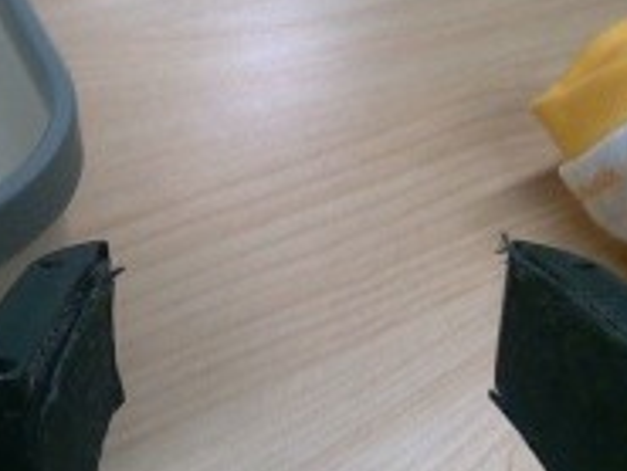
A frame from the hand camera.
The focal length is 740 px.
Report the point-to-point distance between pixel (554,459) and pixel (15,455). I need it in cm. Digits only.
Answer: 6.2
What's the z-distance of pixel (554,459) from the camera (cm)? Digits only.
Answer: 9.1
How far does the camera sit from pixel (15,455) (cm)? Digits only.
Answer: 6.7
